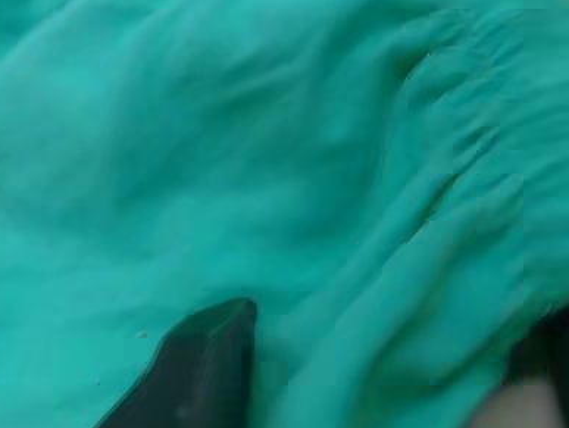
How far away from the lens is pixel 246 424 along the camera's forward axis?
8.0 cm

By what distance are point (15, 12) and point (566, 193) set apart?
0.124 m

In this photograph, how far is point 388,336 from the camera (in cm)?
7.2

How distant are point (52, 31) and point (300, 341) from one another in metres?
0.079

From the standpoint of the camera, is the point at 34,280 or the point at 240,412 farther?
the point at 34,280

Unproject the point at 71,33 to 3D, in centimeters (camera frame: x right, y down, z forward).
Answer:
(-4.0, -3.4, 11.8)

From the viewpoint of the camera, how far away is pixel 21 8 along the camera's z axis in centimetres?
13.9

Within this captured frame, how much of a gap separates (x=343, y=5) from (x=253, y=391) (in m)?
0.061

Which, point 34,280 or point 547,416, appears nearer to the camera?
point 547,416

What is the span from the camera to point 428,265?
7.4cm

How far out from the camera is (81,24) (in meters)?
0.117

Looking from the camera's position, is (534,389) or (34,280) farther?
(34,280)

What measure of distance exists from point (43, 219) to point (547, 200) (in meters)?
0.089

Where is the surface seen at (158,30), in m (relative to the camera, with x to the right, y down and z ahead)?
(-0.021, -0.031, 0.105)

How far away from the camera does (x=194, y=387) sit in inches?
2.56

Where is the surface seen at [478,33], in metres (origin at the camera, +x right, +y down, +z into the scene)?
(0.029, -0.027, 0.086)

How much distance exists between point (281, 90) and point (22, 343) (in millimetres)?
63

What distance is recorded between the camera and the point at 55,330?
0.104 metres

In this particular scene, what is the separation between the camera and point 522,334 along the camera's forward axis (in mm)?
75

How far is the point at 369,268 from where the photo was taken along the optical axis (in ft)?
0.272
